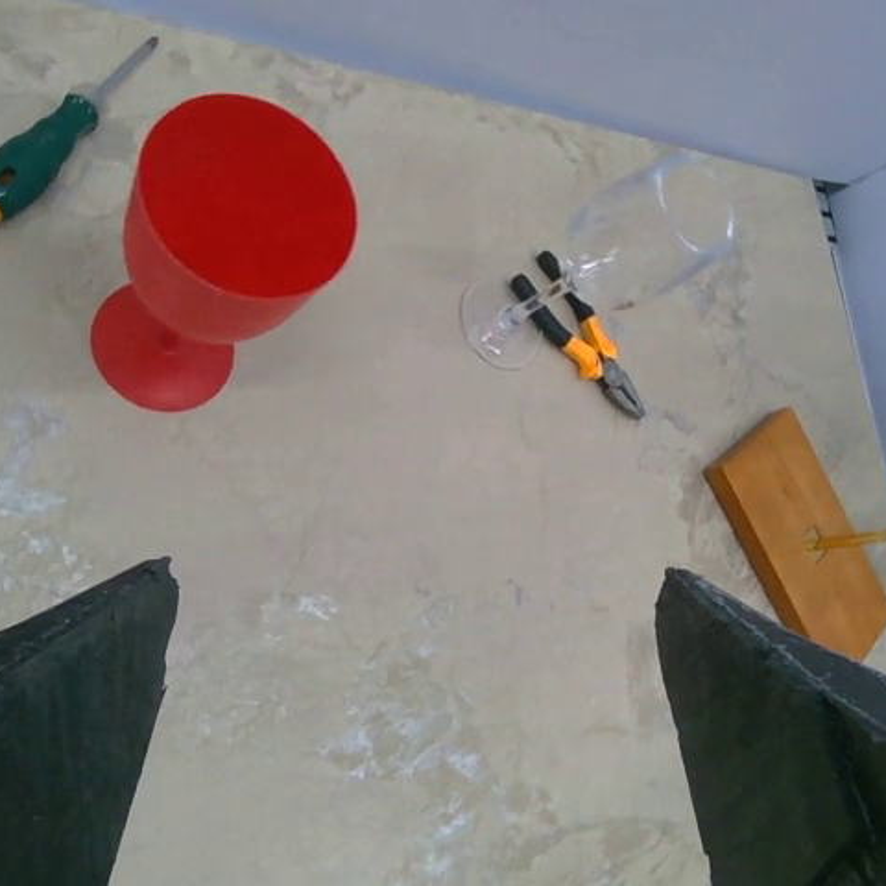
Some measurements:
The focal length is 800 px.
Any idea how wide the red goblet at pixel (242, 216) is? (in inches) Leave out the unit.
2.9

